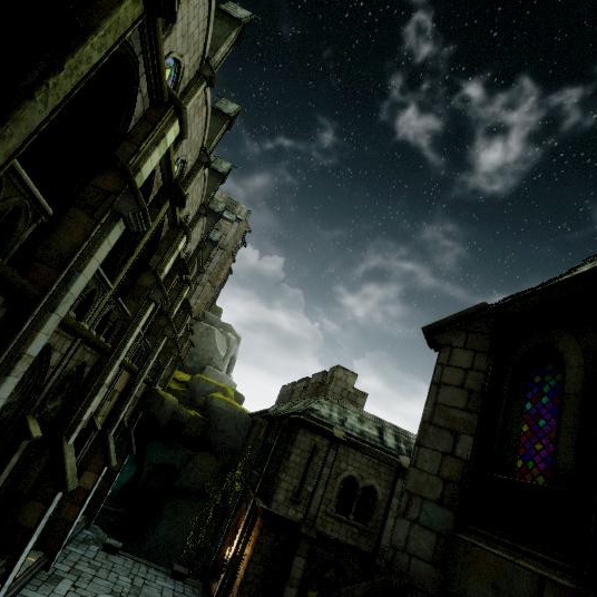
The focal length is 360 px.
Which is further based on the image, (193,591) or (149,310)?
(193,591)

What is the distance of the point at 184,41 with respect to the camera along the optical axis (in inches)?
574

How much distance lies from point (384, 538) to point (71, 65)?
19.7m

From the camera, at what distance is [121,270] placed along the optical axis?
10.2m

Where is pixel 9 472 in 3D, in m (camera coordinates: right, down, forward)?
(-7.10, 4.30, 8.40)

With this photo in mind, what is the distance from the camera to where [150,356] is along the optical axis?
1800 cm

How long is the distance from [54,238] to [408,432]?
19.0 meters

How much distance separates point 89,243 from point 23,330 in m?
2.04

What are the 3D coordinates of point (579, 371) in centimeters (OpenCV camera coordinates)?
(343, 90, 441)

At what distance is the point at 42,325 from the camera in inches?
259

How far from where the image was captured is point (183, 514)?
24.1m

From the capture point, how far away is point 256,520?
16782mm

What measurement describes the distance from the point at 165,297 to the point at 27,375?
549cm

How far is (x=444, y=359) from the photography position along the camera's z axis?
6.09 m

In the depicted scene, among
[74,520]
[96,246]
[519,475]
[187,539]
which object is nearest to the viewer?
[519,475]

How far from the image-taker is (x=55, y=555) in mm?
14382

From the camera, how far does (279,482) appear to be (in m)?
16.1

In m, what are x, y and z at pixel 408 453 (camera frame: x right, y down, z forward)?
(5.73, 8.18, 18.50)

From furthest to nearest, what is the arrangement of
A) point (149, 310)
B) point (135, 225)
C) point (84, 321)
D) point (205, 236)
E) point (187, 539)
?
point (205, 236), point (187, 539), point (149, 310), point (84, 321), point (135, 225)

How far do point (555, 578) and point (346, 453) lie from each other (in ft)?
48.1

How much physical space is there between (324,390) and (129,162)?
51.9 ft

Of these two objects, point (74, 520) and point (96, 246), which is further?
point (74, 520)
